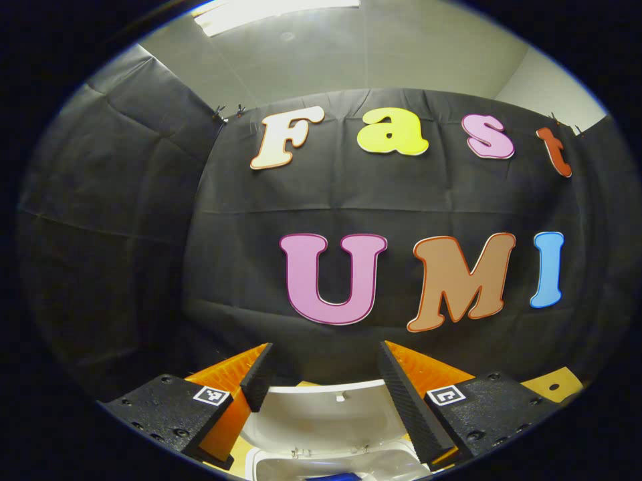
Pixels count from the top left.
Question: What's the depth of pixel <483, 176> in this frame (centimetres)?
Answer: ~45.2 cm

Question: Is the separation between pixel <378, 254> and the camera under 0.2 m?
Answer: nope

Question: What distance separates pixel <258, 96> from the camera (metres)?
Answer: ~1.447 m

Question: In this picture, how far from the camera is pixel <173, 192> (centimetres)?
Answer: ~58.7 cm

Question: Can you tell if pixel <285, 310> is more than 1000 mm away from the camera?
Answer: nope

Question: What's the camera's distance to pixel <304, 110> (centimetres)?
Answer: ~65.2 cm

